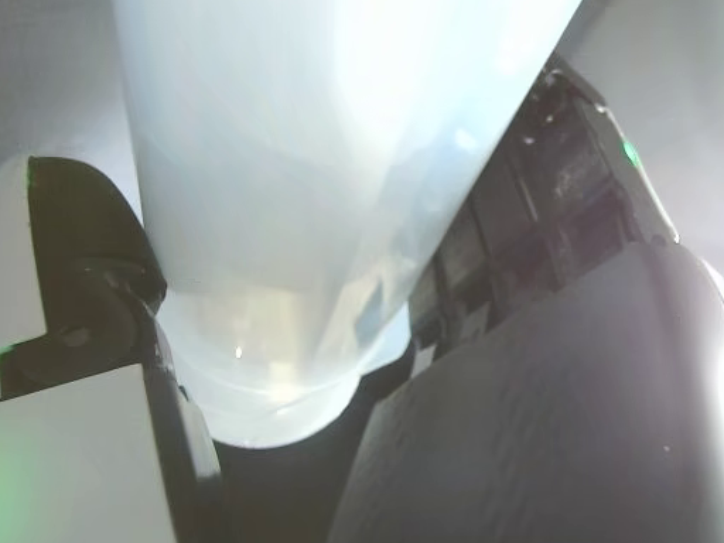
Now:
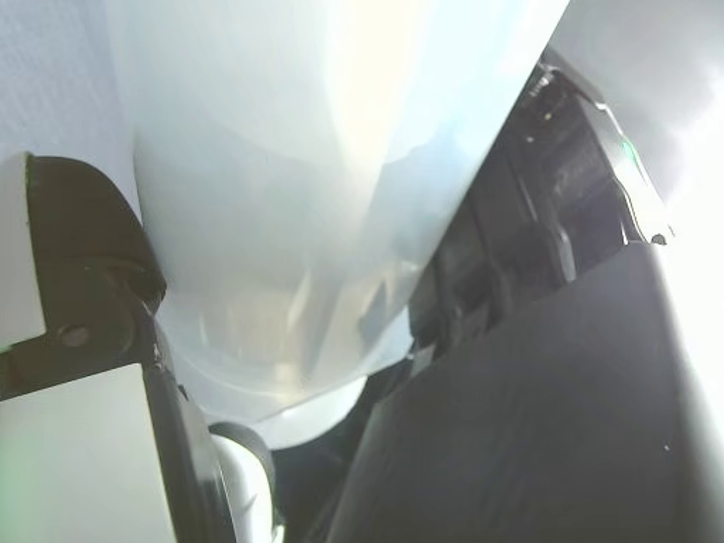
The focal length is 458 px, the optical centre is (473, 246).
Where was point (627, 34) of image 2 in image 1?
out of view
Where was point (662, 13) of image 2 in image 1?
out of view
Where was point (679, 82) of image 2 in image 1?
out of view
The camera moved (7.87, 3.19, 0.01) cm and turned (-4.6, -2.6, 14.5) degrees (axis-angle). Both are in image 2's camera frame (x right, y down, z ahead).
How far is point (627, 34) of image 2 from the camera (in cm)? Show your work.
Match in image 1: out of view, so can't triangulate
Depth by eye ≈ 27.3 cm
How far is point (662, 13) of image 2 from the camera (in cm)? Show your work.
Match in image 1: out of view, so can't triangulate
Depth by eye ≈ 26.0 cm
